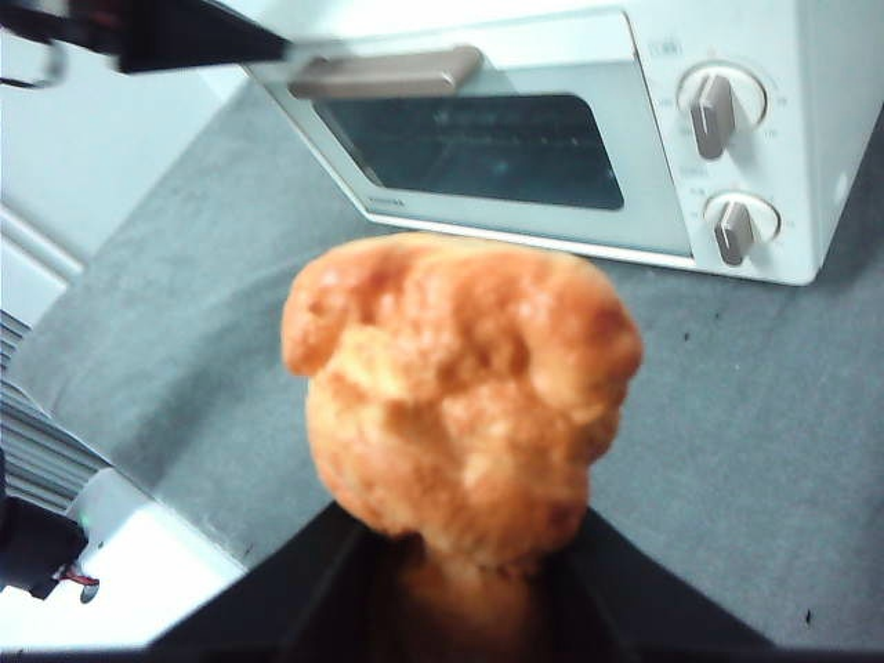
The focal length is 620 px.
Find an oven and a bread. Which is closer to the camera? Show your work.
Oven: at (815, 138), depth ≈ 26.5 cm
Bread: at (463, 394), depth ≈ 8.0 cm
Compare the depths: 8.0 < 26.5
Closer: bread
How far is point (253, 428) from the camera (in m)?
0.51
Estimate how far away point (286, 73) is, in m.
0.42
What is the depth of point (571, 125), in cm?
32.9
